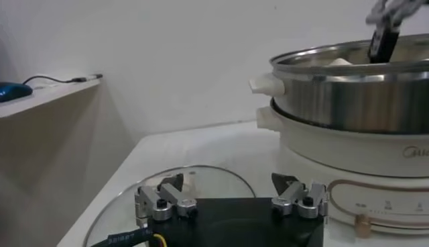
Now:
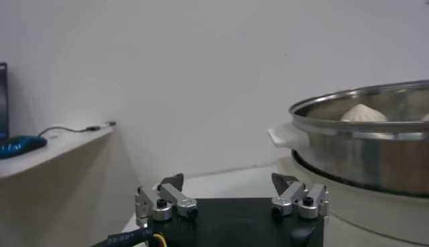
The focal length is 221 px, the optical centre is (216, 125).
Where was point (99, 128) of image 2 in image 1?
[85, 80]
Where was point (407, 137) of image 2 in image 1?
[372, 80]
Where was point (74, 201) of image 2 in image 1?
[64, 153]
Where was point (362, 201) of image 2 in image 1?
[328, 141]
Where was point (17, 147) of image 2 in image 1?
[1, 93]
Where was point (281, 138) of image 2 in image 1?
[259, 85]
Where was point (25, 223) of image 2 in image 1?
[18, 172]
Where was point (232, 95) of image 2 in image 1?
[221, 50]
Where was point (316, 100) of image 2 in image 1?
[297, 54]
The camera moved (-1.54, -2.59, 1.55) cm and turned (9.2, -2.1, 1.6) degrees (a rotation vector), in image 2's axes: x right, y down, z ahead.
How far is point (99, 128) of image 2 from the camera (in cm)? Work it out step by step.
Match in image 1: (85, 80)
Lens distortion: small
Corrected for the turn = (85, 80) rotated by (-9.2, 2.1, -1.6) degrees = (97, 120)
Disparity in y = 120 - 128 = -8 px, too small to triangulate
Estimated depth ≈ 65.7 cm
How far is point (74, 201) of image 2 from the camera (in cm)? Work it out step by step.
Match in image 1: (64, 153)
Lens distortion: small
Corrected for the turn = (64, 153) rotated by (-9.2, 2.1, -1.6) degrees = (72, 193)
Disparity in y = 193 - 201 = -8 px, too small to triangulate
Estimated depth ≈ 75.9 cm
